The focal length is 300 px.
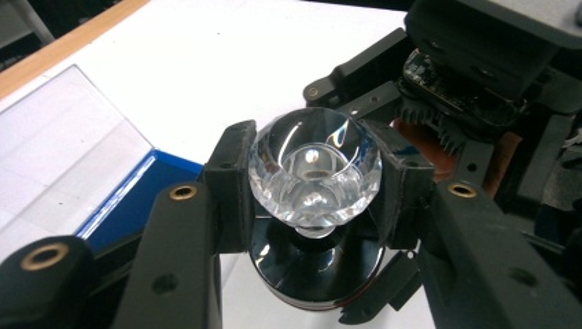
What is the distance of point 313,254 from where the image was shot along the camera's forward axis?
0.318ft

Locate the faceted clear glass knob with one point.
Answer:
[315, 167]

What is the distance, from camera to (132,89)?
1.106 feet

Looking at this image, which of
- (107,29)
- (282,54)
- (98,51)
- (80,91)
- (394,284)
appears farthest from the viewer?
(107,29)

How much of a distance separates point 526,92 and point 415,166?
2.78 inches

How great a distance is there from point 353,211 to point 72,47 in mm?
512

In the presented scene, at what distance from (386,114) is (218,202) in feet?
0.291

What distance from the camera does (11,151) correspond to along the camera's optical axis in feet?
0.615

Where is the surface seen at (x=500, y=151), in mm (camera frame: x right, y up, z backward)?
(86, 6, -122)

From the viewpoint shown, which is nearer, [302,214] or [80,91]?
[302,214]

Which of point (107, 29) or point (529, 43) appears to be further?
point (107, 29)

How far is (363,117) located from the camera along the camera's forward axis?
0.431 ft

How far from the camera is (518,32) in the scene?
8.9cm

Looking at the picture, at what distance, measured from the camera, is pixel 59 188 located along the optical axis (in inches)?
10.01

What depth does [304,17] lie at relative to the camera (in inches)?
16.66

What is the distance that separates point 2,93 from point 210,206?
1.479ft

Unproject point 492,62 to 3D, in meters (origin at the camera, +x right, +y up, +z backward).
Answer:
(0.065, 0.033, -0.095)

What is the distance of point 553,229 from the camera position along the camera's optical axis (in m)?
0.284
